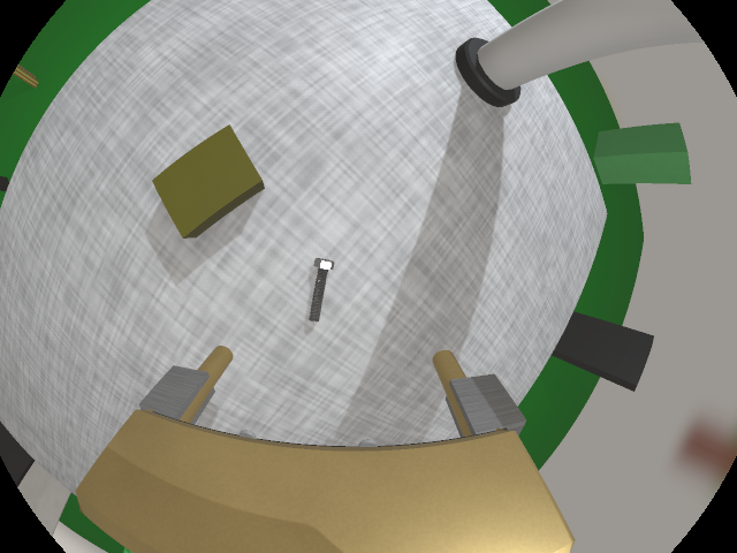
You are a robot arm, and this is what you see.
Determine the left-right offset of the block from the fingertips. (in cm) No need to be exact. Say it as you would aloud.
seven centimetres left
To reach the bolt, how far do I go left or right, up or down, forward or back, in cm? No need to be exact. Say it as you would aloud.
one centimetre left, two centimetres up, six centimetres forward
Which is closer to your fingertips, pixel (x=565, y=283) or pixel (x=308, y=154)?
pixel (x=308, y=154)
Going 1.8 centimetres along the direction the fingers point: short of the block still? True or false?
true
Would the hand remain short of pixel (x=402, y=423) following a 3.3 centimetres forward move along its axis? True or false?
true
